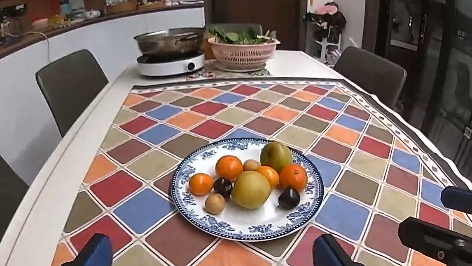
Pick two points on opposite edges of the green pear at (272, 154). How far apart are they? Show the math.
Real size ≈ 4.7 cm
Edge pixels: (261, 149), (290, 162)
Size in the image = √((290 - 261)² + (162 - 149)²) = 32 px
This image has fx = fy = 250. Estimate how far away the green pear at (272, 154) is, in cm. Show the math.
Depth = focal length × real size / size in the image = 250 × 4.7 / 32 = 36.7 cm
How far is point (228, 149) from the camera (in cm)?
43.1
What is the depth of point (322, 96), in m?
0.649
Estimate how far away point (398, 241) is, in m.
0.259
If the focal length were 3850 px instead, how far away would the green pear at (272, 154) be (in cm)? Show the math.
Depth = focal length × real size / size in the image = 3850 × 4.7 / 32 = 565.5 cm
